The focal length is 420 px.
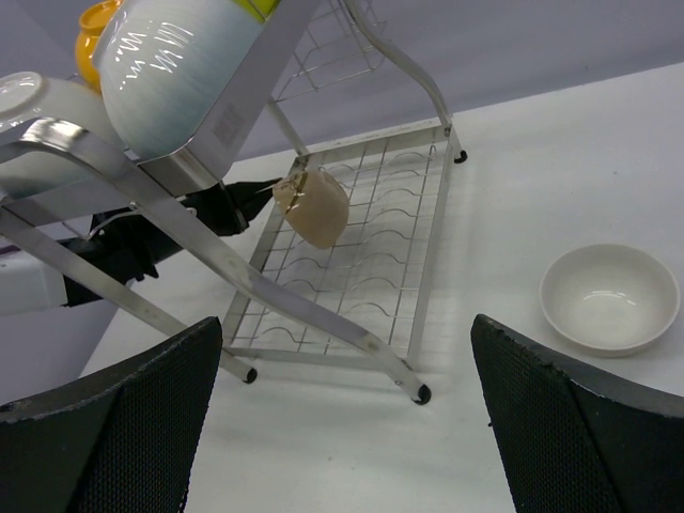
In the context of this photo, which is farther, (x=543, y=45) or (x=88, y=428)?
(x=543, y=45)

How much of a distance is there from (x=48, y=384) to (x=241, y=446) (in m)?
0.495

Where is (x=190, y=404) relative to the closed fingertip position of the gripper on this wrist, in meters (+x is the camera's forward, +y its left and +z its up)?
(-0.031, 0.044, -0.022)

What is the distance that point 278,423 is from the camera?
53.9 cm

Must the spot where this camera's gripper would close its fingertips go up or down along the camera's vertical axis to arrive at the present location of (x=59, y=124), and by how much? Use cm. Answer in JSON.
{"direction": "up", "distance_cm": 9.4}

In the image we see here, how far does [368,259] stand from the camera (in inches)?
23.87

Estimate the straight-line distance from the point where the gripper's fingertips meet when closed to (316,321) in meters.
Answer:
0.207

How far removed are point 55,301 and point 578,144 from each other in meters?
0.665

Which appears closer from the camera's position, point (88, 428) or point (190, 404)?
point (88, 428)

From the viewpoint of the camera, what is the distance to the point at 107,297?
419 millimetres

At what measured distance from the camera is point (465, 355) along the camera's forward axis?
0.482 metres

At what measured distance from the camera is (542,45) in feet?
2.059

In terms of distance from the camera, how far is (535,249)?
51.5cm

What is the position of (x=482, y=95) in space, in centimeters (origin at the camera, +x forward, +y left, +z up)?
(71.6, -22.6, 28.7)

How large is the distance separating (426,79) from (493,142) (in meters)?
0.158

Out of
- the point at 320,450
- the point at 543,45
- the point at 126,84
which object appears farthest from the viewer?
the point at 543,45

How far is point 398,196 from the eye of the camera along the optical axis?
65.0cm

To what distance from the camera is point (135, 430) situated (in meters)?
0.088

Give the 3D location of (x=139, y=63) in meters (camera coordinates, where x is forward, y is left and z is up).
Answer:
(0.221, 0.112, 0.106)

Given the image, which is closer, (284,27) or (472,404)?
(284,27)

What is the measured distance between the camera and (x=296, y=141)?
71.4 centimetres

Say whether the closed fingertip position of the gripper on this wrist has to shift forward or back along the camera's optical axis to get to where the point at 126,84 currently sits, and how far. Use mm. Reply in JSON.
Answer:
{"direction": "forward", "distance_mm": 75}

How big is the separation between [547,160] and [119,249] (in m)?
0.559

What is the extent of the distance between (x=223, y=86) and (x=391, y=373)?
0.975 feet

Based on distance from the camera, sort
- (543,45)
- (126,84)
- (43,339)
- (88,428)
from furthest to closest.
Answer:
(43,339) → (543,45) → (126,84) → (88,428)

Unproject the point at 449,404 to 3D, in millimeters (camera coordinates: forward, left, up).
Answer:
(457, -108, -154)

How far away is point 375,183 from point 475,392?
1.200 ft
